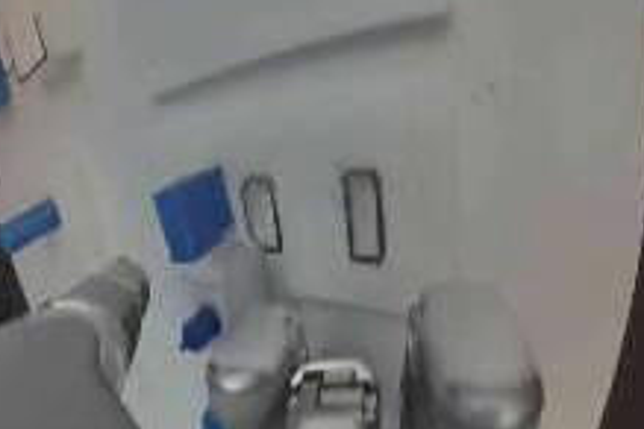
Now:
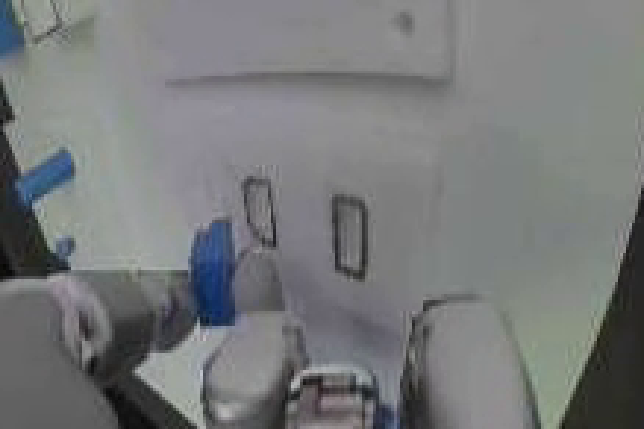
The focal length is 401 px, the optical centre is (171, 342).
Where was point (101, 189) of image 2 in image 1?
[86, 241]
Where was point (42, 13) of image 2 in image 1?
[28, 47]
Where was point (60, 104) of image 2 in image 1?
[44, 154]
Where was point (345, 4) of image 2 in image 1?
out of view
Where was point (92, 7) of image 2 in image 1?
[79, 41]
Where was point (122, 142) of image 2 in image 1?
[108, 180]
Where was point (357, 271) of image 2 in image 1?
[373, 256]
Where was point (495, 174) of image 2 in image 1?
[508, 110]
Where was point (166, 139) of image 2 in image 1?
[155, 164]
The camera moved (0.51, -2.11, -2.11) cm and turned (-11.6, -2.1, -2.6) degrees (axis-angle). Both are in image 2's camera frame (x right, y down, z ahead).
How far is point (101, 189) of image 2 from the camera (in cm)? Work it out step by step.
Same point in image 1: (86, 241)
Lens distortion: too large to triangulate
Estimated depth ≈ 24.0 cm
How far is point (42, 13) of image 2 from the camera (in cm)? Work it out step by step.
Same point in image 1: (28, 47)
Lens distortion: too large to triangulate
Estimated depth ≈ 16.3 cm
